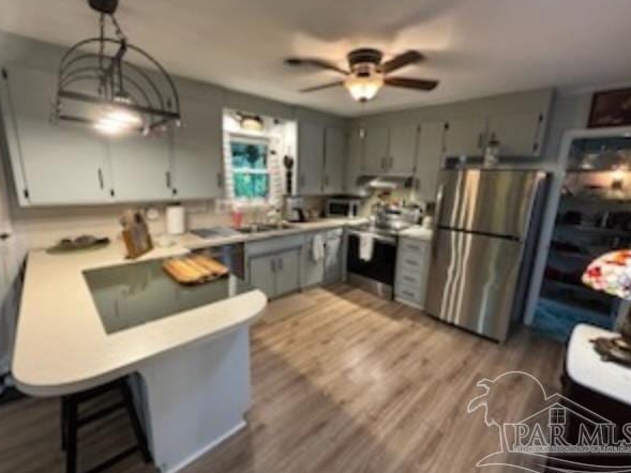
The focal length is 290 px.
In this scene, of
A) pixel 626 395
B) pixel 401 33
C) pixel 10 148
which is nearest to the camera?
pixel 626 395

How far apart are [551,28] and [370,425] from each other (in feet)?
8.31

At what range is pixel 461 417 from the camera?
1966 mm

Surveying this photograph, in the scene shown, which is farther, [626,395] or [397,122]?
[397,122]

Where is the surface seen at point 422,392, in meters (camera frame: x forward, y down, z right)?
(2.18, 1.14, 0.79)

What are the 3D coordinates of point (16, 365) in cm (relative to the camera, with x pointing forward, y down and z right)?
(95, 41, -95)

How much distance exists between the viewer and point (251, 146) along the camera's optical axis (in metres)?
3.65

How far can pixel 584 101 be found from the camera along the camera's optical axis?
105 inches

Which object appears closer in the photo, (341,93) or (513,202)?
(513,202)

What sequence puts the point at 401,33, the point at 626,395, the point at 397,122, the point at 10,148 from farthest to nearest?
the point at 397,122, the point at 10,148, the point at 401,33, the point at 626,395

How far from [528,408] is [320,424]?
146cm

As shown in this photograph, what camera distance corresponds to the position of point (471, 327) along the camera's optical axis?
117 inches

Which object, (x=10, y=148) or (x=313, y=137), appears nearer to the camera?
(x=10, y=148)

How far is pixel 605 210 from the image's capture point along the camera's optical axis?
332 cm

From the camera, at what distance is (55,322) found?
1224mm

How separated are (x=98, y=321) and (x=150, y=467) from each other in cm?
92

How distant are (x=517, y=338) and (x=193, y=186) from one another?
11.7ft

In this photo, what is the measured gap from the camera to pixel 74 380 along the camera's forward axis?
2.99 ft

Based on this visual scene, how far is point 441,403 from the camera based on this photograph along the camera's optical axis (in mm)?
2075

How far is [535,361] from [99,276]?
11.3ft

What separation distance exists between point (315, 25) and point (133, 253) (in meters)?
1.94

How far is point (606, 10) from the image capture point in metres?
1.39

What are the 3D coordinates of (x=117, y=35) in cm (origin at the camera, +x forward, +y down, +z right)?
(185, -127, -125)
